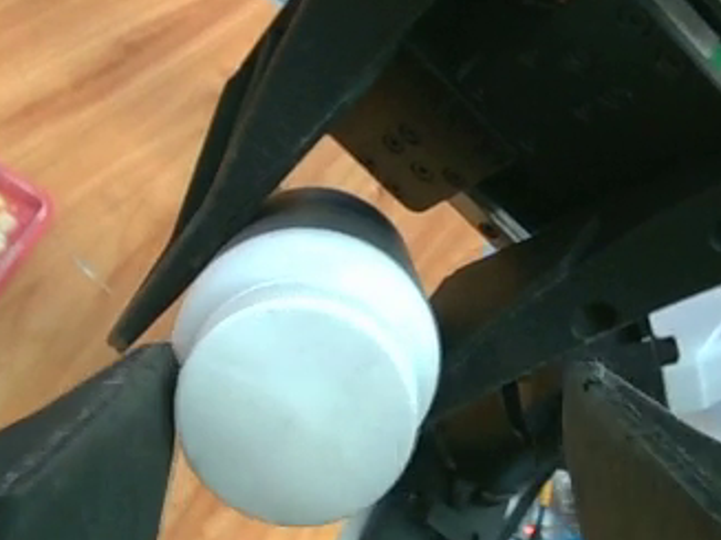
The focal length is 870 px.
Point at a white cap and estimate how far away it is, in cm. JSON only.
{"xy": [303, 336], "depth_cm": 13.2}
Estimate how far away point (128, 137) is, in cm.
47.7
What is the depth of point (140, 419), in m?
0.126
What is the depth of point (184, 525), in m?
0.375
